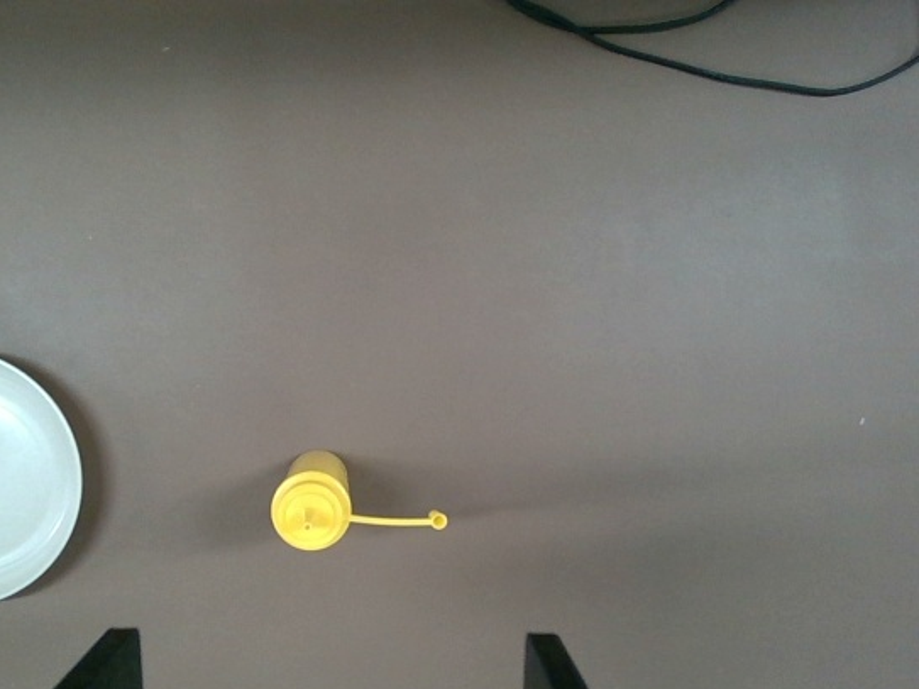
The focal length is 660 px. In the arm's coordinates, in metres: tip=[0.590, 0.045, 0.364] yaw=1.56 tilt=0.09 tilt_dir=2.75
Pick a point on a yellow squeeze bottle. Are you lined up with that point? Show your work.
Yellow squeeze bottle: at (313, 501)
Spot straight below the gripper: (346, 501)
Offset right in the image ≈ -0.019 m
Offset up in the image ≈ 0.001 m
Image right, in the arm's axes = (cos(yaw), sin(yaw)) = (cos(1.56), sin(1.56)) = (0.011, 1.000)
Image up, in the arm's axes = (-sin(yaw), cos(yaw)) = (-1.000, 0.011)
Move = offset right * image right + offset up * image up = -0.019 * (0.011, 1.000) + 0.001 * (-1.000, 0.011) = (-0.001, -0.019) m
New position = tip + move = (0.590, 0.045) + (-0.001, -0.019) = (0.589, 0.026) m
Distance to move = sqrt((-0.001)^2 + (-0.019)^2) = 0.019 m
Lined up (within 0.02 m)? 0.019 < 0.02, so yes
